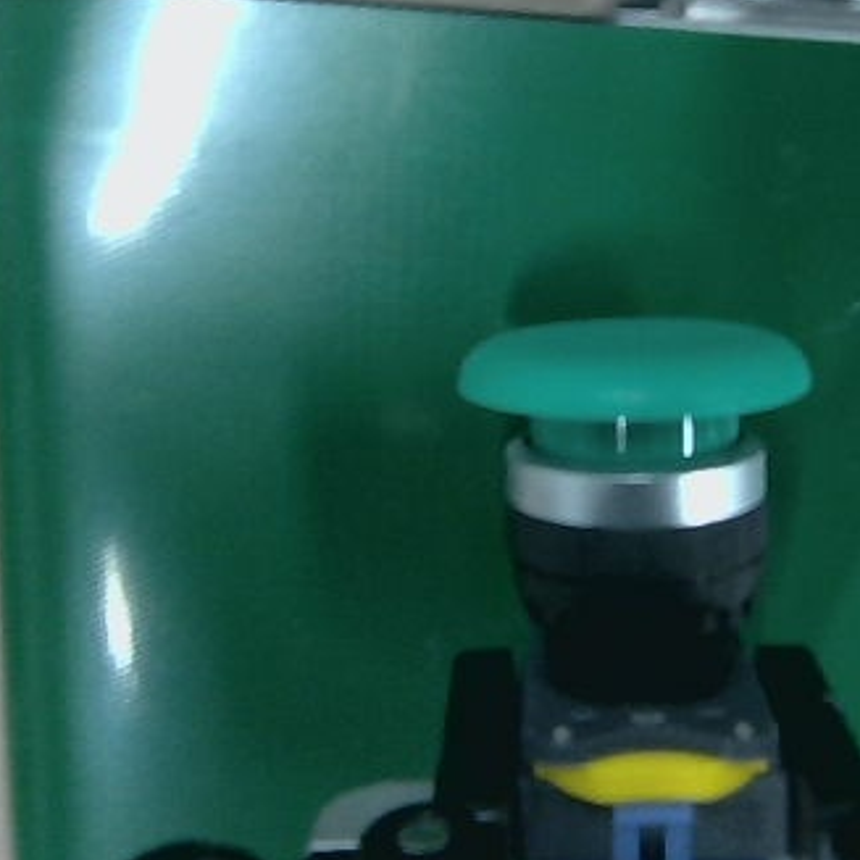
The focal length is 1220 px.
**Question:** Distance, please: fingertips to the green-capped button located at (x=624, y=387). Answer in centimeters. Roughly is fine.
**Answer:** 5

